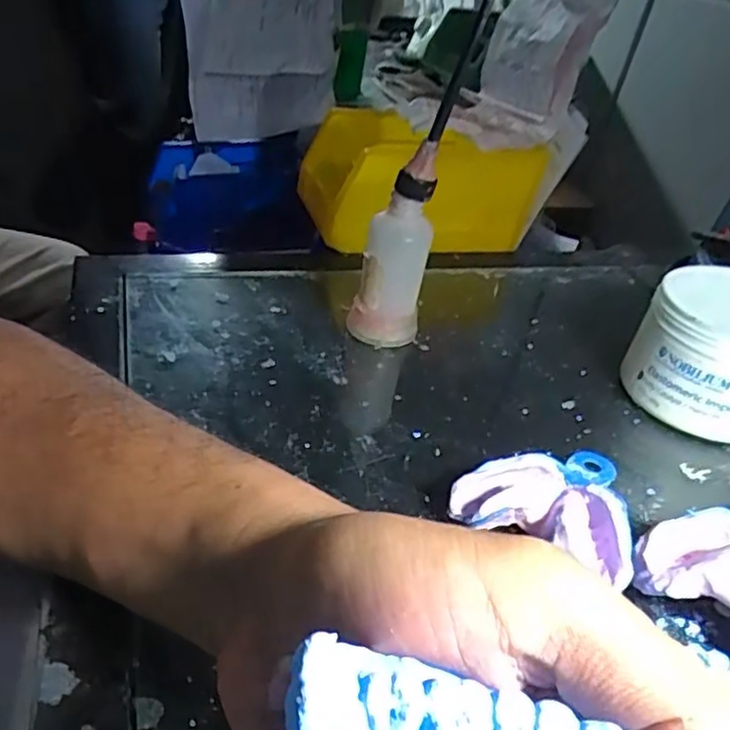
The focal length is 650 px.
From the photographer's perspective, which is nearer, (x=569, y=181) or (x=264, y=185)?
(x=264, y=185)

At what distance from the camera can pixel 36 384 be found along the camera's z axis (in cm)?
22.6

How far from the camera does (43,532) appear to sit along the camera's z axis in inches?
8.23

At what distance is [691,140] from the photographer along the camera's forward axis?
0.97 meters

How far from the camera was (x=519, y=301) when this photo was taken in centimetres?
48.9

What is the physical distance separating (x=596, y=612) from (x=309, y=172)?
505 millimetres

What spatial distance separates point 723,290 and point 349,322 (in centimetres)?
20.4

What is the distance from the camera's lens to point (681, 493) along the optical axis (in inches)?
13.48

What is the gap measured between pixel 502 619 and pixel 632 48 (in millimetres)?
955

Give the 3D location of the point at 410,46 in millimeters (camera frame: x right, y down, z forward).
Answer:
(62, -510, 1172)

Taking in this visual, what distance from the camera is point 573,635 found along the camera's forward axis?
4.69 inches

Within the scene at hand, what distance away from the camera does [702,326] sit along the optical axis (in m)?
0.36

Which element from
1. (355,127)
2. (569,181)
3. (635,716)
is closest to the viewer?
(635,716)

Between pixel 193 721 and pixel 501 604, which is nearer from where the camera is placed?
pixel 501 604

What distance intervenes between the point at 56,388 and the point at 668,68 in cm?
93.2

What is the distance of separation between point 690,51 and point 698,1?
0.175 feet

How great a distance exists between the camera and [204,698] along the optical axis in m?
0.21

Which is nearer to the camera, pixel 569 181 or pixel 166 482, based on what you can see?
pixel 166 482

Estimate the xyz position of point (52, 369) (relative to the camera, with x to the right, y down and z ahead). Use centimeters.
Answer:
(-11.8, 0.2, 23.4)

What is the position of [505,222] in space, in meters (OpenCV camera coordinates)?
(0.105, -0.107, 0.553)

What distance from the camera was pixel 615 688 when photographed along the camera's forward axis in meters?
0.12

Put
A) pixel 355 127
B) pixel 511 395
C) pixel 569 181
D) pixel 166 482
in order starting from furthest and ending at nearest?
pixel 569 181, pixel 355 127, pixel 511 395, pixel 166 482

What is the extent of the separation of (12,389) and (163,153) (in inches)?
22.18
